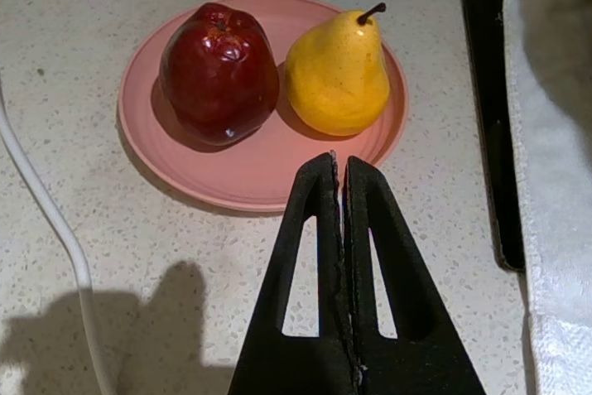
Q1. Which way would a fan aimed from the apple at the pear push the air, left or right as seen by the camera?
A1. Right.

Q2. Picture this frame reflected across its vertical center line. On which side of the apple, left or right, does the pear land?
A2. Left.

